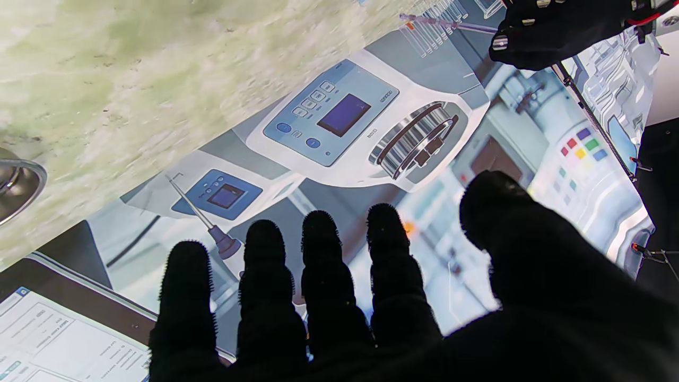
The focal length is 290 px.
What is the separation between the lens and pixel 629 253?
103.4cm

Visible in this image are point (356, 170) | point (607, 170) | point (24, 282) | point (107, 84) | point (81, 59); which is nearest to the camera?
point (81, 59)

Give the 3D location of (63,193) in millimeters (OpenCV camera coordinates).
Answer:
(-292, 1, 305)

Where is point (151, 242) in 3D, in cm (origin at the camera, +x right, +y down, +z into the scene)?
(-31.8, 8.6, 49.3)

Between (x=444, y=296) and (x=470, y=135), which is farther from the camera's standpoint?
(x=470, y=135)

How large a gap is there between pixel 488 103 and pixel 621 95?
1.22 m

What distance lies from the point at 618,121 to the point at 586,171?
28.11 inches

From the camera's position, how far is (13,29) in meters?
0.14

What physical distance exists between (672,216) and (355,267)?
331.1 cm

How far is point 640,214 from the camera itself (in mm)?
1110

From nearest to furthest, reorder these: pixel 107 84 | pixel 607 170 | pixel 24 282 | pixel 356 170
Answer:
1. pixel 107 84
2. pixel 24 282
3. pixel 356 170
4. pixel 607 170

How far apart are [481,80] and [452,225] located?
535 millimetres

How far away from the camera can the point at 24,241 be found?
1.093 feet

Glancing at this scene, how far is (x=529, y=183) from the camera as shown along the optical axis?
90.7 cm

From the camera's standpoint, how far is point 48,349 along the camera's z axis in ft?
1.37

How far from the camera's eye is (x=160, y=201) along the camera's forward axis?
0.51 m

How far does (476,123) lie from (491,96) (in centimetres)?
15.0

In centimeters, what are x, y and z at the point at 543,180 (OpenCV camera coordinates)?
(67.5, -3.9, 94.4)

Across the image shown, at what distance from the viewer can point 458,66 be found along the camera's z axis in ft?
3.01

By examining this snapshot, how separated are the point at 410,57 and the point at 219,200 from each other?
663 mm

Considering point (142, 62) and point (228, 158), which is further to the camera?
point (228, 158)

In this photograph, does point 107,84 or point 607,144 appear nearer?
point 107,84

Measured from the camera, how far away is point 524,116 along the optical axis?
0.99m
